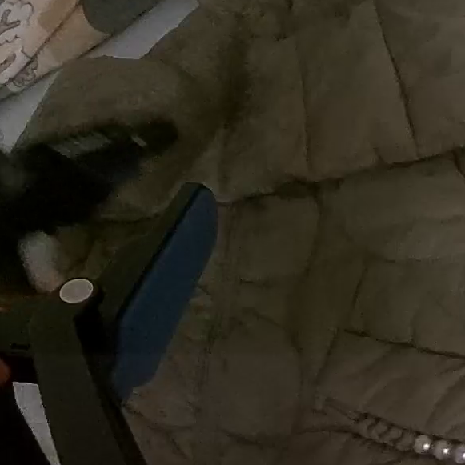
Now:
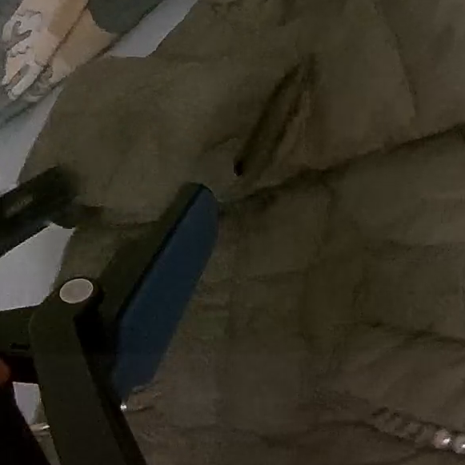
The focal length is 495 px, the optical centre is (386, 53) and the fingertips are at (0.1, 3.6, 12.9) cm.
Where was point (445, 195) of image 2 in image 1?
[435, 214]
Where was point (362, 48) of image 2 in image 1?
[360, 67]
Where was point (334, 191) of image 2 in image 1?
[325, 204]
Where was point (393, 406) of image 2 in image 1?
[376, 413]
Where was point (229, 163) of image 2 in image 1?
[224, 167]
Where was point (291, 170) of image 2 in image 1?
[285, 178]
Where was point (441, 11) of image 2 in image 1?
[440, 39]
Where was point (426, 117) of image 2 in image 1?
[420, 138]
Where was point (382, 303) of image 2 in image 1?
[369, 314]
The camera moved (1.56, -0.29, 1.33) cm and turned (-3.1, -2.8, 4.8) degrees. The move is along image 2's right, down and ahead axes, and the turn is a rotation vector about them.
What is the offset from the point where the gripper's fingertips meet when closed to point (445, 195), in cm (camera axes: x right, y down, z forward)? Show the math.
In image 1: (435, 214)
Lens distortion: small
Without the rotation = (435, 214) rotated by (3.1, 2.8, -4.8) degrees = (471, 180)
Shift in x = 471 - 445 = 26 px
Pixels from centre = 471 - 386 = 85 px
Depth = (focal length * move right - pixels from centre * move ahead) / shift = (495 * 1.56 - 85 * 1.33) / 26 = (772.2 - 113.05) / 26 = 659.15 / 26 = 25.4 cm
Right of the camera ≈ 3.1 cm
Down from the camera ≈ 7.5 cm
From the fingertips = (right, down, depth) - fingertips = (3.1, 7.5, 25.4) - (0.1, 3.6, 12.9) = (3.0, 3.9, 12.5) cm
If I closed now, would that point be between the fingertips? no
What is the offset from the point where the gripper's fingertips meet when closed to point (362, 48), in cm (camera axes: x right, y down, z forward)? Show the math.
In image 1: (360, 67)
Lens distortion: small
Without the rotation = (360, 67) rotated by (3.1, 2.8, -4.8) degrees = (384, 41)
Shift in x = 384 - 362 = 22 px
Pixels from centre = 384 - 386 = -2 px
Depth = (focal length * move right - pixels from centre * move ahead) / shift = (495 * 1.56 - (-2) * 1.33) / 22 = (772.2 - (-2.66)) / 22 = 774.86 / 22 = 35.2 cm
Right of the camera = (x - centre x) * depth / focal length = (362 - 386) * 35.2 / 495 = -1.7 cm
Down from the camera = (y - centre y) * depth / focal length = (48 - 53) * 35.2 / 495 = -0.4 cm
From the fingertips = (right, down, depth) - fingertips = (-1.7, -0.4, 35.2) - (0.1, 3.6, 12.9) = (-1.8, -4.0, 22.3) cm
If I closed now, would that point be between the fingertips? no
